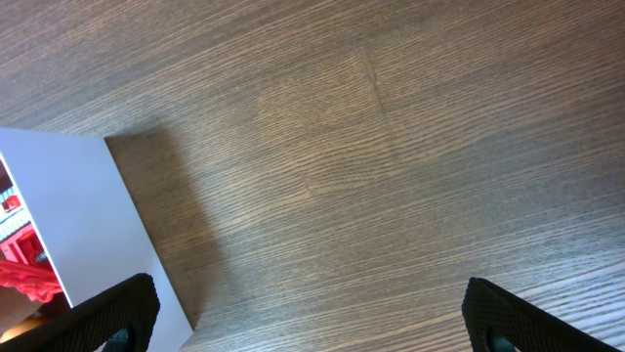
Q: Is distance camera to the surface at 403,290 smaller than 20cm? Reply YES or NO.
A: NO
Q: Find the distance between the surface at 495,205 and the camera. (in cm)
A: roughly 24.2cm
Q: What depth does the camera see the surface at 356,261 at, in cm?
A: roughly 25.6cm
